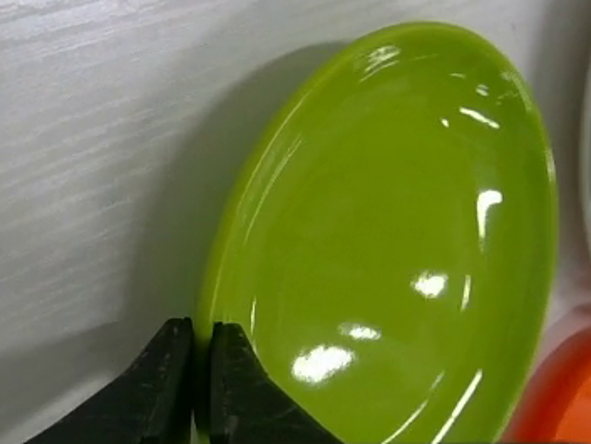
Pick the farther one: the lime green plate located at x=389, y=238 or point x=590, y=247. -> point x=590, y=247
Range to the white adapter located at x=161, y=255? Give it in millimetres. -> Not in frame
